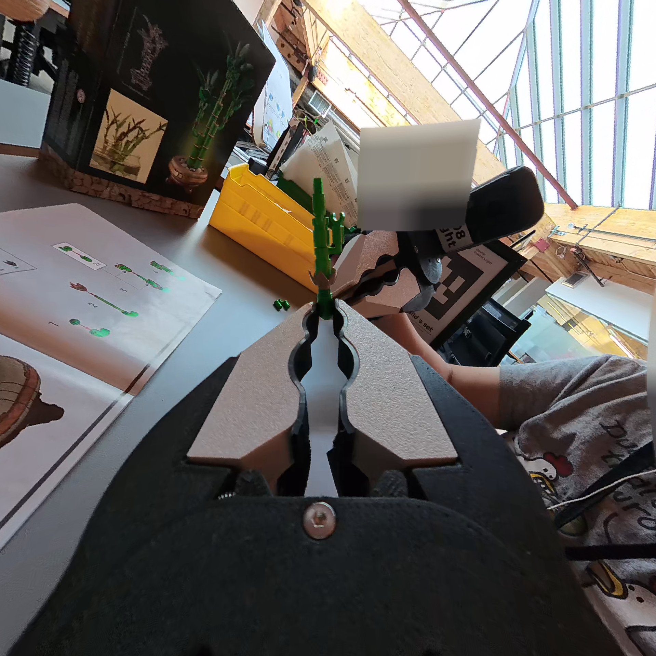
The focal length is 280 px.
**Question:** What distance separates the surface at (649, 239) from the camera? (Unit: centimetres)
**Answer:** ~441.1 cm

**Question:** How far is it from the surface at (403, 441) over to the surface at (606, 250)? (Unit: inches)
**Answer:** ~271.4 in

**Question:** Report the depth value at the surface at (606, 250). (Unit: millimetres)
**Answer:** ~4783 mm

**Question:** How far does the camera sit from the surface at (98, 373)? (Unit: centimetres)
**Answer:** ~18.7 cm

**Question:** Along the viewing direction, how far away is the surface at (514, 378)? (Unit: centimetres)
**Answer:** ~42.6 cm

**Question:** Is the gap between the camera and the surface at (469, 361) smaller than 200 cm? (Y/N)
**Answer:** Y

